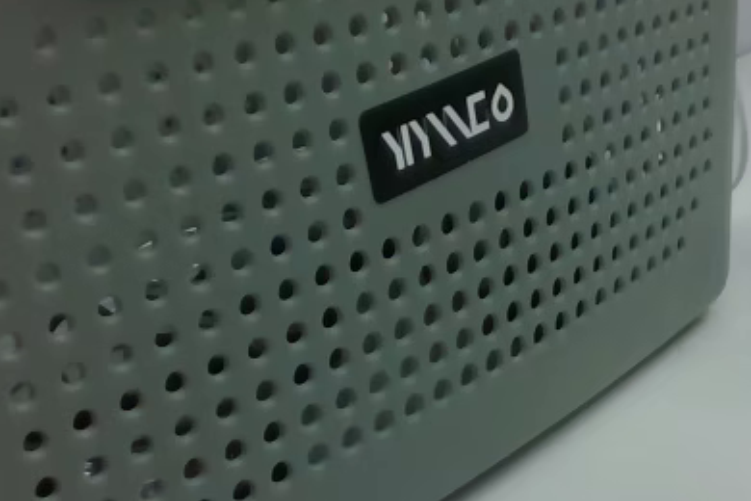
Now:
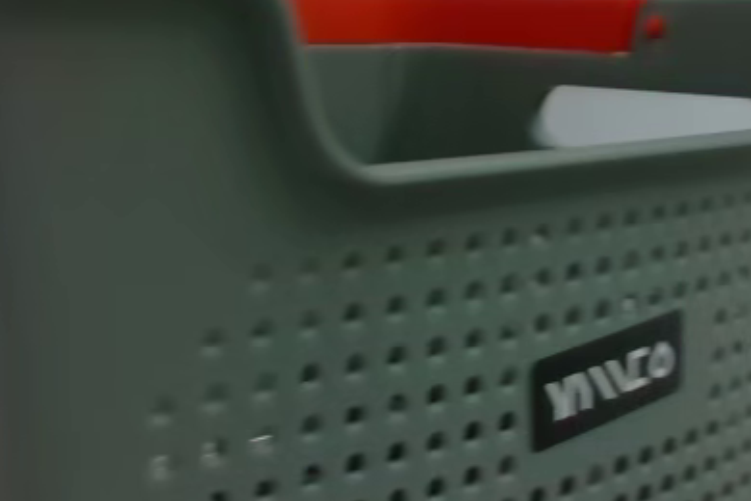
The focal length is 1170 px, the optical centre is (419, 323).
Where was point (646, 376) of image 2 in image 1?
[488, 121]
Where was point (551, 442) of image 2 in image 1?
[396, 193]
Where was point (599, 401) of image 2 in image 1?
[441, 149]
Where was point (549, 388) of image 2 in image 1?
[385, 138]
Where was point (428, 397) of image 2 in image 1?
[255, 156]
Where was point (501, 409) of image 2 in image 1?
[336, 163]
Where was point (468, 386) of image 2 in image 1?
[296, 141]
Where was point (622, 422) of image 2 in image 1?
[470, 169]
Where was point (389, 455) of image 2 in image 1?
[224, 217]
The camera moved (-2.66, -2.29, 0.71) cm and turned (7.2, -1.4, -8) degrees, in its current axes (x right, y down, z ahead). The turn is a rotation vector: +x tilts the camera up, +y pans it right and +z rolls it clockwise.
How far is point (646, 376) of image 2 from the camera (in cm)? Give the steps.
Same point in image 1: (488, 121)
Lens distortion: small
Without the rotation = (488, 121) rotated by (-7.2, 1.4, 8) degrees = (533, 283)
Disparity in x = 533 − 646 = -113 px
Pixels from centre = 533 − 419 = 114 px
Depth = (focal length × move right − pixels from centre × move ahead) / disparity = (1170 × (-2.66) − 114 × 0.71) / (-113) = (-3112.2 − 80.94) / (-113) = -3193.14 / (-113) = 28.3 cm
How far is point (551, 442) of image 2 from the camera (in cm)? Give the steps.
Same point in image 1: (396, 193)
Lens distortion: small
Without the rotation = (396, 193) rotated by (-7.2, 1.4, 8) degrees = (433, 340)
Disparity in x = 433 − 551 = -118 px
Pixels from centre = 433 − 419 = 14 px
Depth = (focal length × move right − pixels from centre × move ahead) / disparity = (1170 × (-2.66) − 14 × 0.71) / (-118) = (-3112.2 − 9.94) / (-118) = -3122.14 / (-118) = 26.5 cm
